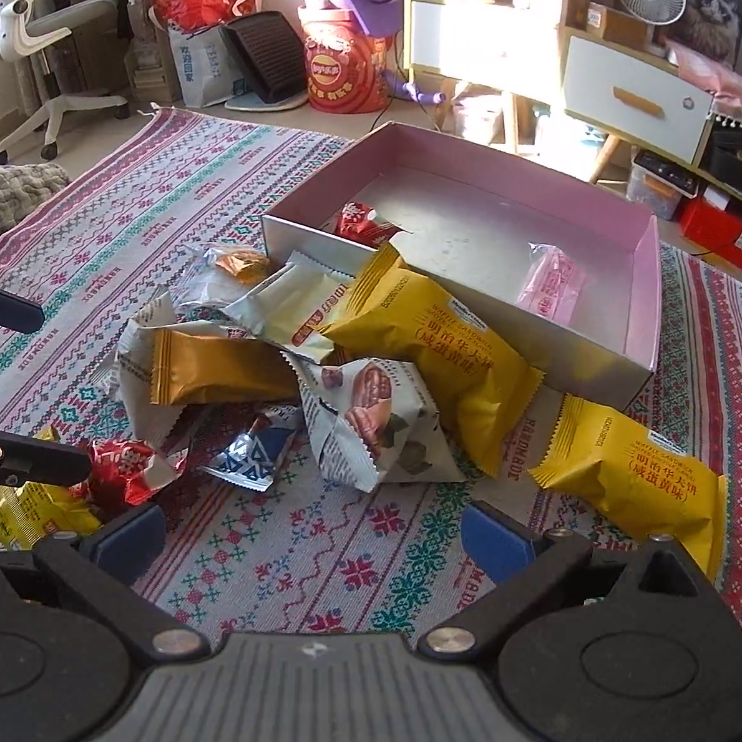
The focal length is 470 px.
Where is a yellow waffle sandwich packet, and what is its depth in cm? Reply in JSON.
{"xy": [397, 312], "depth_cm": 20.7}
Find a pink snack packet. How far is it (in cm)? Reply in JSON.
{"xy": [553, 279], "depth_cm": 25.8}
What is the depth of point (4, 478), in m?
0.136
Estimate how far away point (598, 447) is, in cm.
18.0
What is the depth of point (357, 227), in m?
0.281
